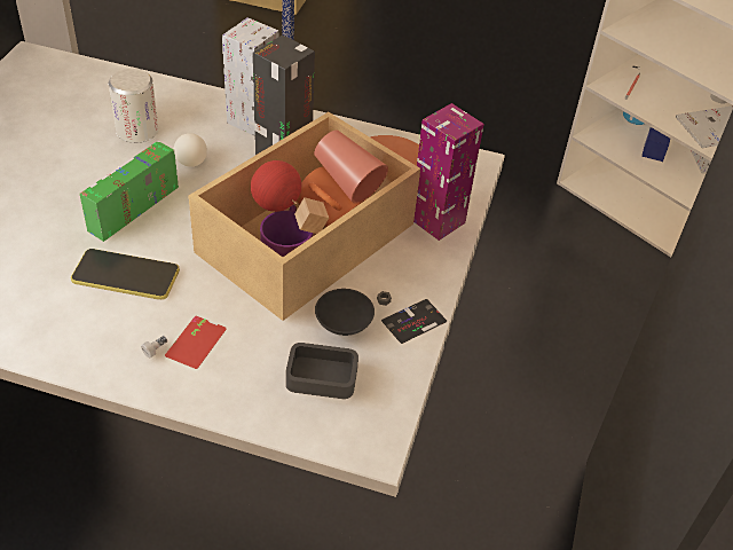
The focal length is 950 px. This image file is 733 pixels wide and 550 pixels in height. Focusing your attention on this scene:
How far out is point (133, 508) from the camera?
2.12 metres

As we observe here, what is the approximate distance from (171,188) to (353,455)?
590 millimetres

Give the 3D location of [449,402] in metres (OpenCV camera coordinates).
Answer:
(0.207, 0.319, 2.374)

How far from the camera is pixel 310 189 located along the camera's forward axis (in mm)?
1493

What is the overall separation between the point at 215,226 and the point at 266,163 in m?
0.12

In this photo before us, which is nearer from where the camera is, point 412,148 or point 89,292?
point 89,292

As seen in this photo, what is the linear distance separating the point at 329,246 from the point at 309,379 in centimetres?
20.9

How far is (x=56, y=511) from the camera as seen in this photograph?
2104 millimetres

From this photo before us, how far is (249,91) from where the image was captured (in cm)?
164.4

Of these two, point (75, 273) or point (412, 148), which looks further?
point (412, 148)

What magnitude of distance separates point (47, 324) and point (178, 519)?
86.7cm

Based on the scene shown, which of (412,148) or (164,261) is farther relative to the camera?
(412,148)

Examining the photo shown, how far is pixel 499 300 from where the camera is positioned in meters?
2.62

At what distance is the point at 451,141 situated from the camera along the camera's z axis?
4.620 ft

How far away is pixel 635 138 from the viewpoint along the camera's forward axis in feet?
9.37

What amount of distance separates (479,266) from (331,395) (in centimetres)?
145.3

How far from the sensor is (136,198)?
152.1 cm

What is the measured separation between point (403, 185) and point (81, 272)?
1.670 feet

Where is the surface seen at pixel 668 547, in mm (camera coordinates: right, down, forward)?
(373, 336, 1177)

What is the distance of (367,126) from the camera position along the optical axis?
68.86 inches

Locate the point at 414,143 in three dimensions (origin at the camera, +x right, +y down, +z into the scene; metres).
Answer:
(0.085, -0.234, 1.701)
